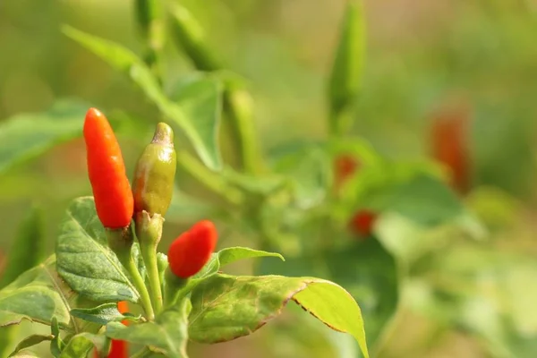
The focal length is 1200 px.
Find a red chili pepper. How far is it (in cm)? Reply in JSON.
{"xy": [107, 172], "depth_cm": 26.6}
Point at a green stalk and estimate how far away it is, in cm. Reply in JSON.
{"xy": [149, 251], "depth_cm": 27.5}
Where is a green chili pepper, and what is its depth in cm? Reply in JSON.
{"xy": [156, 174], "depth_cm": 27.1}
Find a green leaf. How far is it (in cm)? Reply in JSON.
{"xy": [172, 110], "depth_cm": 36.5}
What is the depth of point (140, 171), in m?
0.271
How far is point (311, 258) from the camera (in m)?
0.427
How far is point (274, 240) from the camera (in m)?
0.438
